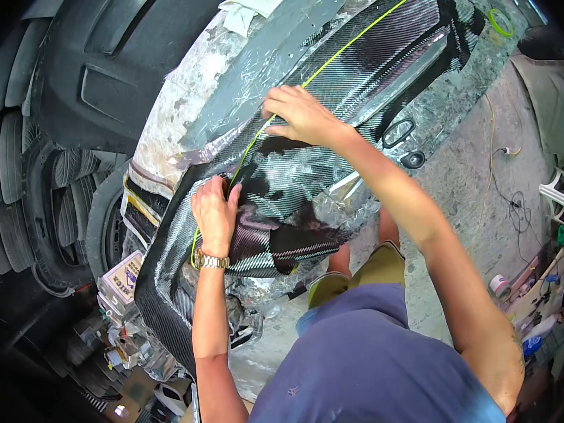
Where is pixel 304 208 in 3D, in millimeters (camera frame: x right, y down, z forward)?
(53, -7, 519)

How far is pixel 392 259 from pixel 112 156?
6.267 ft

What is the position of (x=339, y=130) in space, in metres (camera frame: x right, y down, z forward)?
(0.091, -0.128, 0.318)

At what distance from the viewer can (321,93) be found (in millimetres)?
365

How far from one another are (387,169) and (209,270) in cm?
33.8

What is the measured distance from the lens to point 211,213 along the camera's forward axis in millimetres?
367

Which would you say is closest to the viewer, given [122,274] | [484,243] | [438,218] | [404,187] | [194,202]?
[438,218]

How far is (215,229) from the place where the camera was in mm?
367

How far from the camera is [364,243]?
1.280 meters

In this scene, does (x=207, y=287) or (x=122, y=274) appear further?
(x=122, y=274)

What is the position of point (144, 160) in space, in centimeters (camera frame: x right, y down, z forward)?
(-45.2, -17.2, 59.8)

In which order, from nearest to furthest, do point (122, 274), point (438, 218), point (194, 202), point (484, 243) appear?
1. point (438, 218)
2. point (194, 202)
3. point (122, 274)
4. point (484, 243)

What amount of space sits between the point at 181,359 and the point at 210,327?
29.5 centimetres

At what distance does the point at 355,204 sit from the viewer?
477 mm

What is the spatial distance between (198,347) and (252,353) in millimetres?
1956

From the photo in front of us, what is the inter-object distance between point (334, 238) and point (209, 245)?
11.69 inches

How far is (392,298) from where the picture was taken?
1.633ft

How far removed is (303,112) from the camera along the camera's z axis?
314mm

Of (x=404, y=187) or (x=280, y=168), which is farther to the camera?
(x=280, y=168)

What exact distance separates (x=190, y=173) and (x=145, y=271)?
0.284 metres

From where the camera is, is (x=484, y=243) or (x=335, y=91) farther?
(x=484, y=243)

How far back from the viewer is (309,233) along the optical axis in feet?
1.700

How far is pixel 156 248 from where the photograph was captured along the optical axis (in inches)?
18.06
